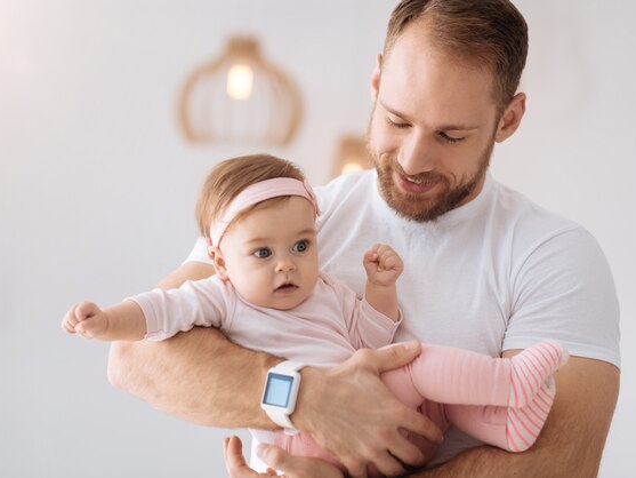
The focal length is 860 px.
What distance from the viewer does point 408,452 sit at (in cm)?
165

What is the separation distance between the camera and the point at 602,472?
3290 millimetres

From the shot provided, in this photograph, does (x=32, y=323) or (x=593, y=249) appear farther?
(x=32, y=323)

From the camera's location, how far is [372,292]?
1883 millimetres

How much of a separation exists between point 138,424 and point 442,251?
200 centimetres

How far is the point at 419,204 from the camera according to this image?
6.64 ft

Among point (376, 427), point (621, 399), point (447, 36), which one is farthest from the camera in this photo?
point (621, 399)

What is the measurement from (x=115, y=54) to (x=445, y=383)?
7.79 ft

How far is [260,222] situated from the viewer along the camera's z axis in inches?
69.3

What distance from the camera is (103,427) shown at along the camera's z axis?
11.7 feet

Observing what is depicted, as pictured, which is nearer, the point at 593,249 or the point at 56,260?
the point at 593,249

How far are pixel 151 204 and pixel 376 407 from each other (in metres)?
2.13

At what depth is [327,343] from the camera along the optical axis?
179 cm

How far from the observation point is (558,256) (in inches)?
74.5

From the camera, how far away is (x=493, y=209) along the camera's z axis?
207cm

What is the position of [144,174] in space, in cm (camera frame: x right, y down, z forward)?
(-71, -27, 353)

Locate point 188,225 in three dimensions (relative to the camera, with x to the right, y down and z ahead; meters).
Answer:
(-0.53, -0.05, 3.54)

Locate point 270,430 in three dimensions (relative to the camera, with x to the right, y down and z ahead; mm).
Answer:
(-99, 396, 1779)

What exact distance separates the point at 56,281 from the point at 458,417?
2.25 meters

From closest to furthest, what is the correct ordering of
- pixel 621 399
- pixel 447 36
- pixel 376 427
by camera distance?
pixel 376 427, pixel 447 36, pixel 621 399

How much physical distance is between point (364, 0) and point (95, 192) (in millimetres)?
1349

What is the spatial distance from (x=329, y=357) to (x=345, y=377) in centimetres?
12
